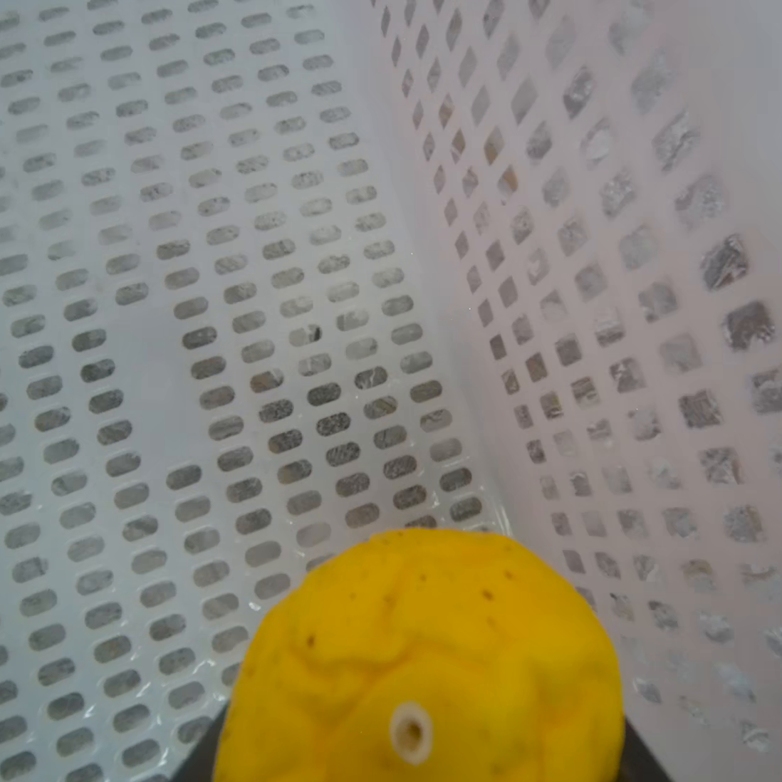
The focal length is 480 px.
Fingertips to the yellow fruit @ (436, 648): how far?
1.6 inches
